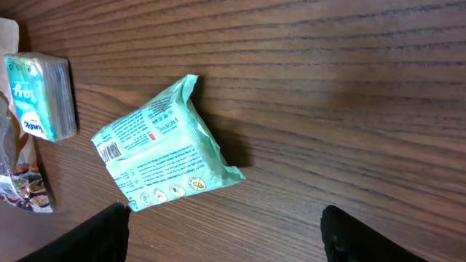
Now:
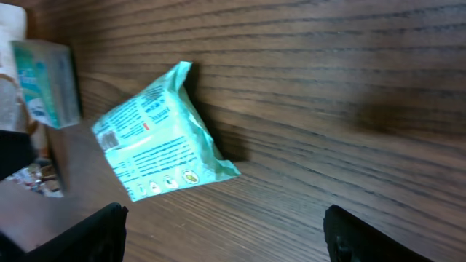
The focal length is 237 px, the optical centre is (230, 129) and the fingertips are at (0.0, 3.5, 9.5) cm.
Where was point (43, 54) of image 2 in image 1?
[39, 67]
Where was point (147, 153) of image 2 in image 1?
[153, 162]
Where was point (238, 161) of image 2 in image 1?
[242, 166]
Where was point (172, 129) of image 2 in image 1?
[180, 139]
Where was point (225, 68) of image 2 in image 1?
[229, 80]
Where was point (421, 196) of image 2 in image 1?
[409, 190]
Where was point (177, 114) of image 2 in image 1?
[185, 125]
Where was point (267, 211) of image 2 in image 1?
[270, 213]
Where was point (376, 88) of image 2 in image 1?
[368, 97]
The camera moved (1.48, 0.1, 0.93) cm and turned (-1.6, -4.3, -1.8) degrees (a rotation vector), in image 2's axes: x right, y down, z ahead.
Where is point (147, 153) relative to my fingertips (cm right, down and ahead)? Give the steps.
Match in image 1: (153, 162)
Lens distortion: small
With the camera's turn undone = (153, 162) rotated by (1.6, 4.3, 1.8) degrees = (172, 153)
Parallax in x = 172 - 147 = 25 px
Pixels from centre = 172 - 230 = -58 px
Depth = (focal length * move right - pixels from centre * move ahead) / parallax = (237 * 1.48 - (-58) * 0.93) / 25 = (350.76 - (-53.94)) / 25 = 404.7 / 25 = 16.2 cm
Right of the camera = (x - centre x) * depth / focal length = (147 - 230) * 16.2 / 237 = -5.7 cm
Down from the camera = (y - centre y) * depth / focal length = (153 - 129) * 16.2 / 237 = 1.6 cm
From the fingertips = (right, down, depth) - fingertips = (-5.7, 1.6, 16.2) - (0.0, 3.5, 9.5) = (-5.7, -1.9, 6.7) cm
Between the fingers? no
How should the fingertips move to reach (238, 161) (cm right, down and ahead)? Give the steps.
Match in image 1: (242, 166)
Lens distortion: small
With the camera's turn undone = (242, 166) rotated by (1.6, 4.3, 1.8) degrees = (259, 160)
Parallax in x = 259 - 238 = 21 px
Pixels from centre = 259 - 230 = 29 px
Depth = (focal length * move right - pixels from centre * move ahead) / parallax = (237 * 1.48 - 29 * 0.93) / 21 = (350.76 - 26.97) / 21 = 323.79 / 21 = 15.4 cm
Right of the camera = (x - centre x) * depth / focal length = (238 - 230) * 15.4 / 237 = 0.5 cm
Down from the camera = (y - centre y) * depth / focal length = (161 - 129) * 15.4 / 237 = 2.1 cm
From the fingertips = (right, down, depth) - fingertips = (0.5, 2.1, 15.4) - (0.0, 3.5, 9.5) = (0.5, -1.4, 5.9) cm
Between the fingers? no
